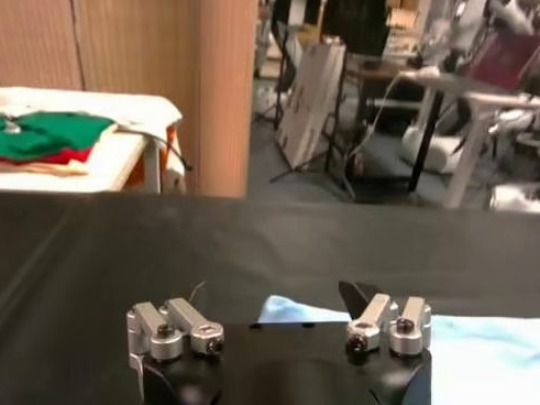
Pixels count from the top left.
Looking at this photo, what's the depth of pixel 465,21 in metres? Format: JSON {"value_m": 2.48}
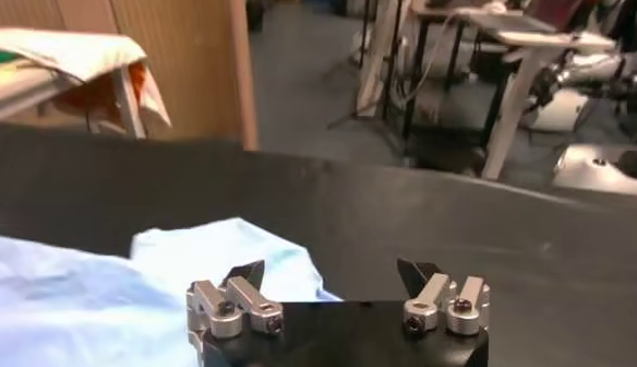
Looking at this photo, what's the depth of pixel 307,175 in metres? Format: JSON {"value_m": 0.46}
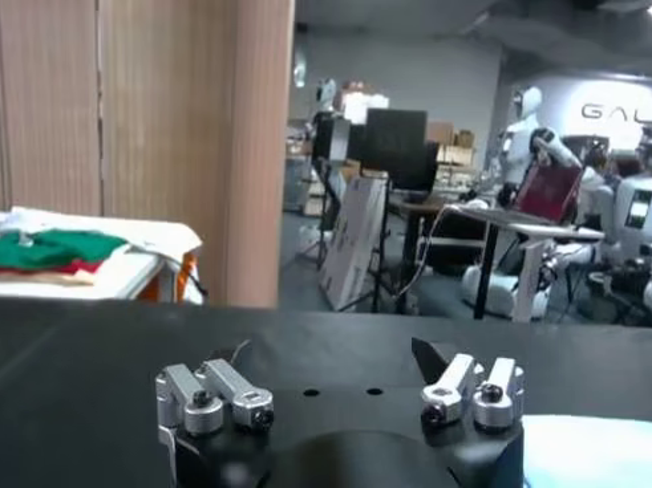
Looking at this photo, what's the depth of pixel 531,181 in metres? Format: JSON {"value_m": 1.99}
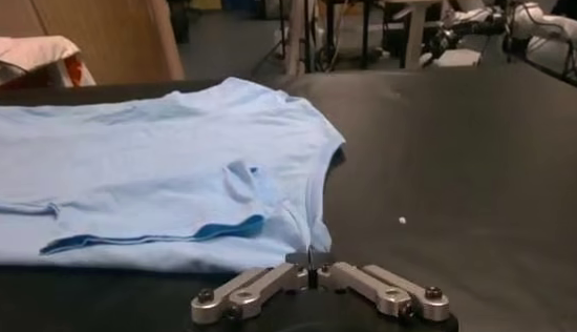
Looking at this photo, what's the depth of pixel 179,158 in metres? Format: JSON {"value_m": 0.37}
